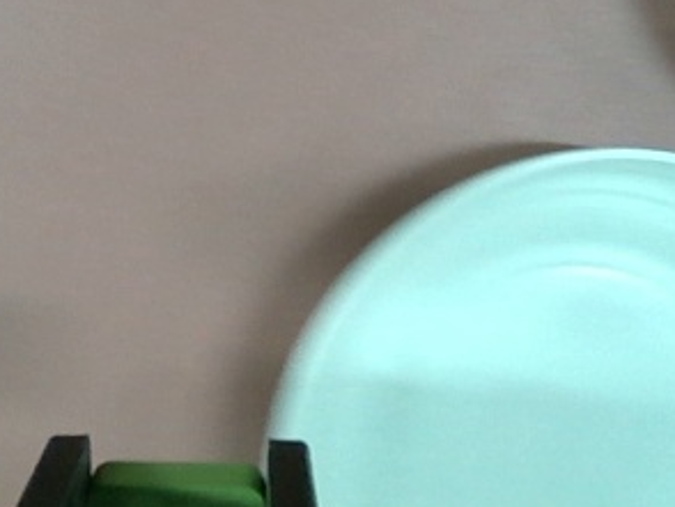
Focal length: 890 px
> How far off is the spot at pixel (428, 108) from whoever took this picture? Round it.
28 centimeters
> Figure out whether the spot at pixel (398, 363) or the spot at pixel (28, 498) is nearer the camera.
the spot at pixel (28, 498)
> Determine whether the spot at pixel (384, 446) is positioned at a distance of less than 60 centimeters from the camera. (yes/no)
yes
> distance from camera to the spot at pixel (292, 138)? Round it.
27 centimeters
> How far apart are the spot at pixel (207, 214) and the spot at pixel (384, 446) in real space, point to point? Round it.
9 centimeters
